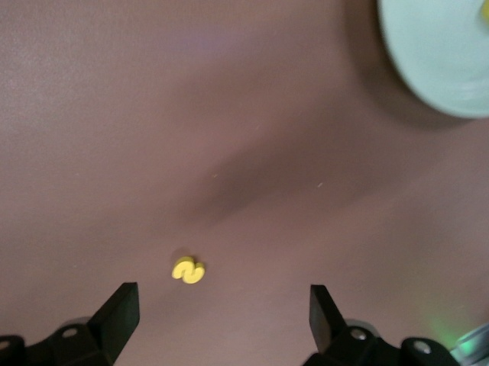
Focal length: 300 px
For a straight-on approach to the round pale mint-green plate at x=437, y=38, what lateral and vertical repositioning does the gripper need first? Roughly is fine.
Right 15 cm, up 16 cm

Estimate how much forward motion is left before the fingertips draw level with the round pale mint-green plate at x=437, y=38. Roughly is fine.
7 cm

